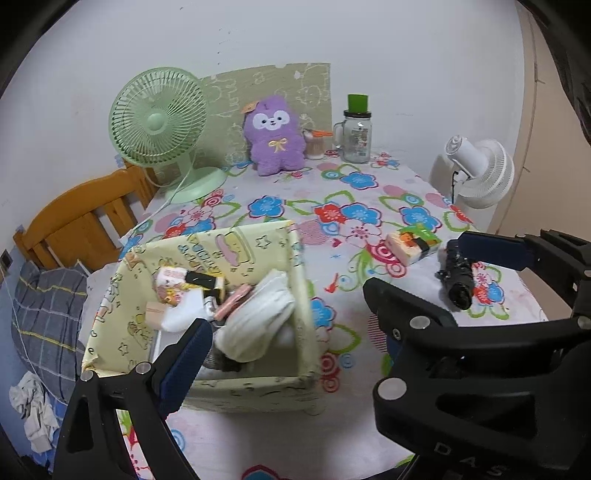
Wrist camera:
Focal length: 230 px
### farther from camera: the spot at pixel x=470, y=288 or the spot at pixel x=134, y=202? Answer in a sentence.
Ranking the spot at pixel x=470, y=288 and the spot at pixel x=134, y=202 by depth, the farther comes out as the spot at pixel x=134, y=202.

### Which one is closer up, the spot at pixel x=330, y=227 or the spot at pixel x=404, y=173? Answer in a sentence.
Between the spot at pixel x=330, y=227 and the spot at pixel x=404, y=173, the one closer to the camera is the spot at pixel x=330, y=227.

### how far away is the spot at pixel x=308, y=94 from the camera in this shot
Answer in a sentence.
The image puts the spot at pixel x=308, y=94 at a depth of 52.1 centimeters.

